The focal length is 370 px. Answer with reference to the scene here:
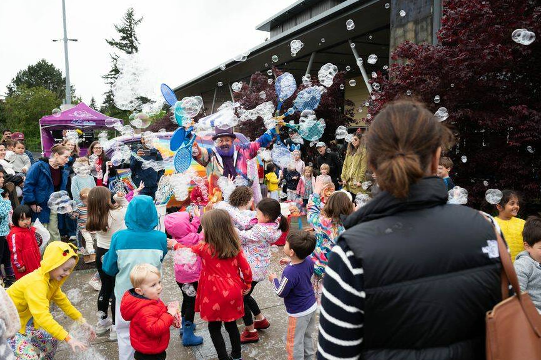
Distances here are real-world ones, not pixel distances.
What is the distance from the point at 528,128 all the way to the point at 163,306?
5.40m

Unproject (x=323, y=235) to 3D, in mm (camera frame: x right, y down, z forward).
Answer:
(499, 519, 3522)

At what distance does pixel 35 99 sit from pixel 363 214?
43.0 metres

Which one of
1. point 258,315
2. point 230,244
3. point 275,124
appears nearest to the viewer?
point 230,244

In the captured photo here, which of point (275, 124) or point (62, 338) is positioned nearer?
point (62, 338)

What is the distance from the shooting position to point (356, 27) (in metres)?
10.8

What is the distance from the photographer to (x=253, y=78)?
1321 cm

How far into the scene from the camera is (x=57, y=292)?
104 inches

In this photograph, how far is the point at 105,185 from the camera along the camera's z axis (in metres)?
7.03

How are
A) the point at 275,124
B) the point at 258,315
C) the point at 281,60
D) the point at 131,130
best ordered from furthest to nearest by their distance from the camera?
the point at 281,60 → the point at 131,130 → the point at 275,124 → the point at 258,315

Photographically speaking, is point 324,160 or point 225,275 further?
point 324,160

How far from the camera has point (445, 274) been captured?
1.08 meters

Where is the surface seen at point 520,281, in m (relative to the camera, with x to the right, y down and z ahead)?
(1.86, 0.76, 2.86)

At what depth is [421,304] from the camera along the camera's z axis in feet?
3.50

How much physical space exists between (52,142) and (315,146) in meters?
10.8

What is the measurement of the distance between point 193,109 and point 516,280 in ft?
13.0

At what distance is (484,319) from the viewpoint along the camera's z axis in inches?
44.1

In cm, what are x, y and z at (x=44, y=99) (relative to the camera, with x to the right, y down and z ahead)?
(-2304, -817, 3705)

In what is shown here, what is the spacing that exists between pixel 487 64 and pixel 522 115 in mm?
871

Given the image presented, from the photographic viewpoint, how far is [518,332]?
3.51 ft

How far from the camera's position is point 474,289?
1106 millimetres

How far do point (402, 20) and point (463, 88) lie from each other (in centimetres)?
337

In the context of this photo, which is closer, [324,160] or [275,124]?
[275,124]
